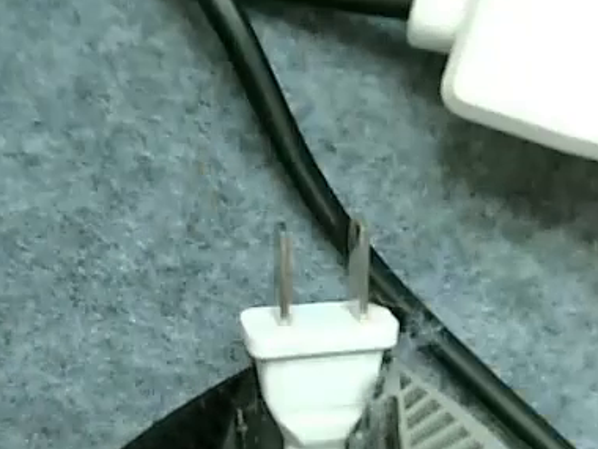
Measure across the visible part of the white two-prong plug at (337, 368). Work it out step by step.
Real span ≈ 2.0 cm
Endpoints: (260, 387), (383, 358)
Apparent span = √((383 − 260)² + (387 − 358)²) = 126 px
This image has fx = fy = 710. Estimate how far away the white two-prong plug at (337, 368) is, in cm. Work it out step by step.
Depth = focal length × real span ÷ apparent span = 710 × 2.0 ÷ 126 = 11.3 cm
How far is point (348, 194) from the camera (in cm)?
12.0
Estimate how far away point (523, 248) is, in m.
0.117
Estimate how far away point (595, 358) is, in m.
0.118
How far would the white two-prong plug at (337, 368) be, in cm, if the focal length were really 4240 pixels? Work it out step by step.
Depth = focal length × real span ÷ apparent span = 4240 × 2.0 ÷ 126 = 67.3 cm
